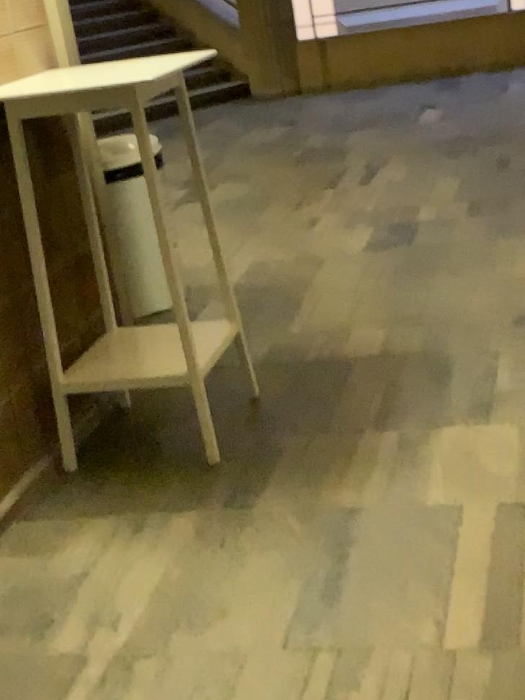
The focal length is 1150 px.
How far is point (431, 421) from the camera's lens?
139 inches

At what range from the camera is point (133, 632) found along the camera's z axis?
278 centimetres

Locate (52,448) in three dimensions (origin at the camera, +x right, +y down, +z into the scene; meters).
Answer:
(-0.64, 0.29, 3.61)

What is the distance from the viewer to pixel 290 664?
8.38 feet

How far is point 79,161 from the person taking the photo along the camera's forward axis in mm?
3576

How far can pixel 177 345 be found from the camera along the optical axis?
3680mm

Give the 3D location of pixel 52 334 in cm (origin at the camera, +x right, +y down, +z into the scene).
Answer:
(-64, -5, 360)

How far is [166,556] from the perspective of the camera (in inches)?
121

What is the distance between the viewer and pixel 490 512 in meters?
2.97

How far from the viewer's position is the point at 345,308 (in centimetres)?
464

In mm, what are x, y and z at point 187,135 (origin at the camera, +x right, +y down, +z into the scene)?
(-244, -699, 3716)

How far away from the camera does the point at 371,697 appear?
241cm

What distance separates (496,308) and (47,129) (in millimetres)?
1842
